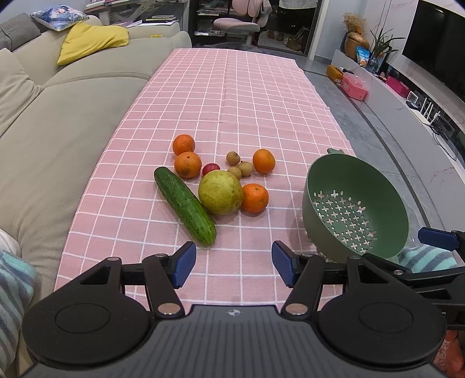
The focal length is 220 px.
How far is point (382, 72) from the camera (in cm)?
166.2
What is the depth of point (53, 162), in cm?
36.1
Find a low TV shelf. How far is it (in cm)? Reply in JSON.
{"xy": [392, 96], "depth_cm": 137.1}
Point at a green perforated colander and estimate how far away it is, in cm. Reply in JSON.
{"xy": [355, 206], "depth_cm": 37.2}
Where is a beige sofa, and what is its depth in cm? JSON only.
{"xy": [58, 116], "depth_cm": 46.4}
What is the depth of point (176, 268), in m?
0.096
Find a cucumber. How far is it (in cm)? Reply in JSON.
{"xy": [184, 206], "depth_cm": 29.9}
